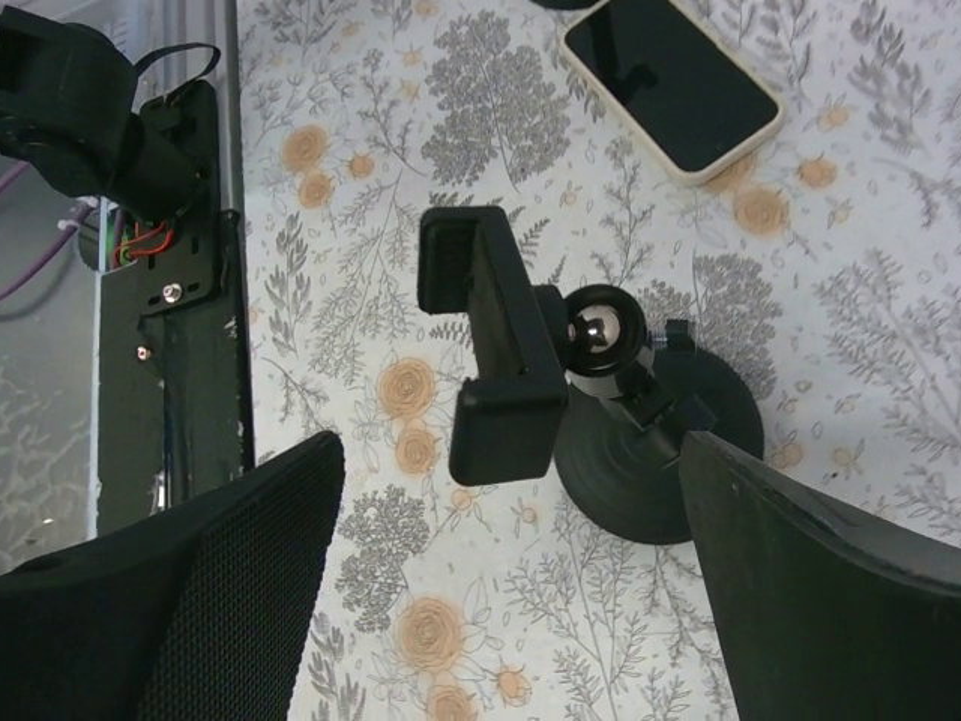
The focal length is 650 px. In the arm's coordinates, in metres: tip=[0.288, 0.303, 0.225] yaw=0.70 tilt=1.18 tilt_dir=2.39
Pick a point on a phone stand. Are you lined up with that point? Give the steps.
Phone stand: pixel (628, 367)
Spot straight below the gripper: (513, 447)
Error right in the image ≈ 0.024 m
Error up in the image ≈ 0.027 m
Image right, in the arm's axes = (cos(yaw), sin(yaw)) = (cos(0.70), sin(0.70)) = (0.765, 0.644)
Image up, in the arm's axes = (-sin(yaw), cos(yaw)) = (-0.644, 0.765)
Move = error right × image right + error up × image up = 0.024 × (0.765, 0.644) + 0.027 × (-0.644, 0.765) = (0.001, 0.036) m
Goal = tip + move = (0.288, 0.303) + (0.001, 0.036) = (0.289, 0.339) m
Length of the move = √(0.001² + 0.036²) = 0.036 m
Lined up (within 0.02 m)? 0.036 ≥ 0.02, so no
